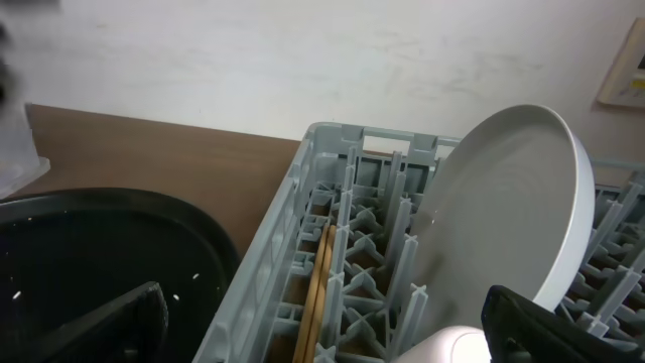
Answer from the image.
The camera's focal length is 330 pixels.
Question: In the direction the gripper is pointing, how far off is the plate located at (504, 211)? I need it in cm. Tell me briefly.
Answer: Approximately 14.0 cm.

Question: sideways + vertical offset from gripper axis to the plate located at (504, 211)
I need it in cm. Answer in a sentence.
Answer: Go 13.6 cm to the right and 5.0 cm down.

